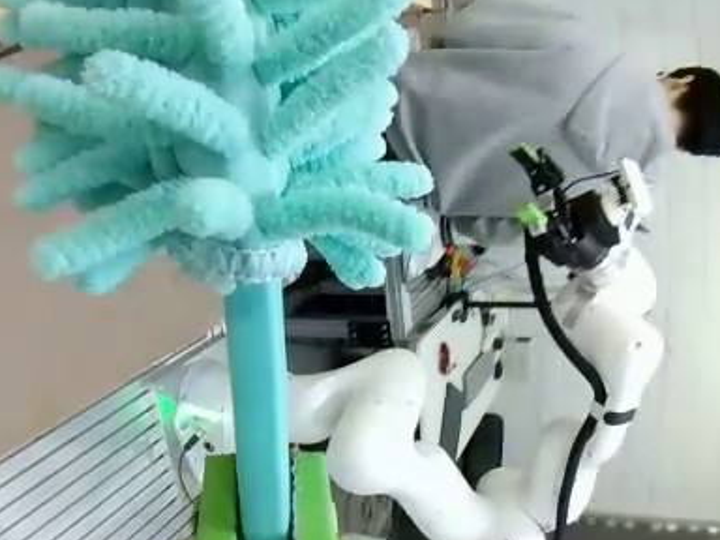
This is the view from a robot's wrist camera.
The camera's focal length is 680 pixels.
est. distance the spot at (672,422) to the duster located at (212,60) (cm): 403.1
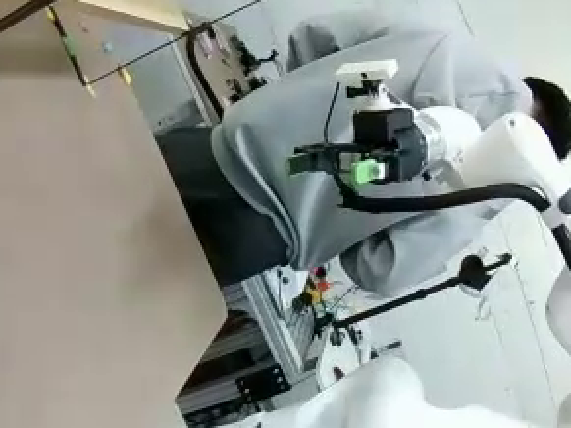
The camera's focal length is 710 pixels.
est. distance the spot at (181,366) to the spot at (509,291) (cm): 311.0
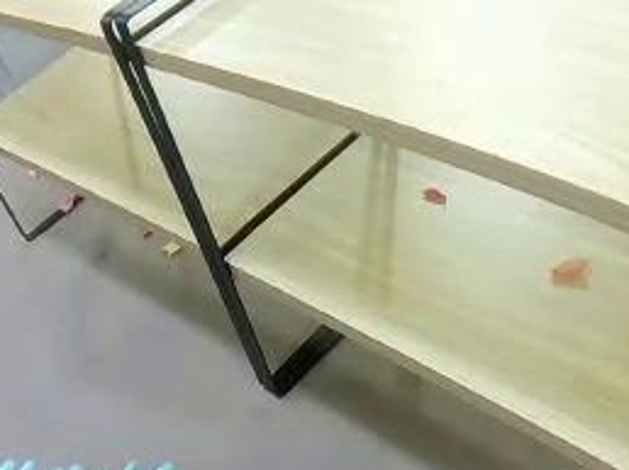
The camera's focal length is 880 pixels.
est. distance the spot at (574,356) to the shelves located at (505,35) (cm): 19.1
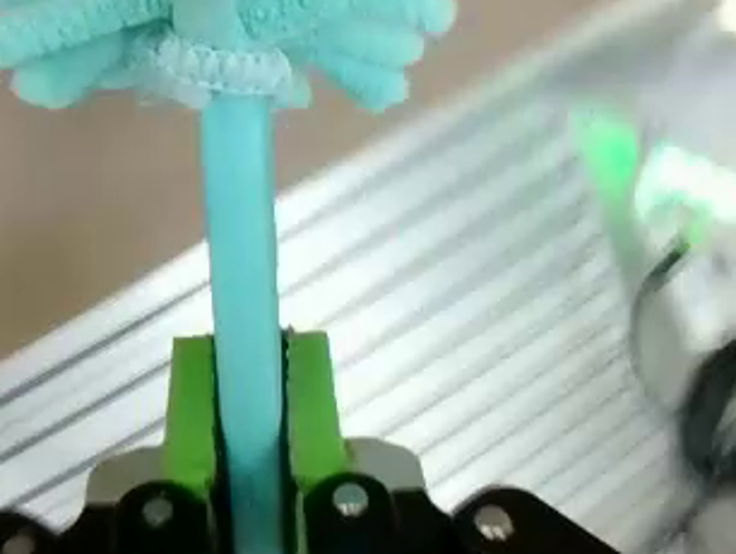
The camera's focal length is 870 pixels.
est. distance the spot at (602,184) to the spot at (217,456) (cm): 47.8
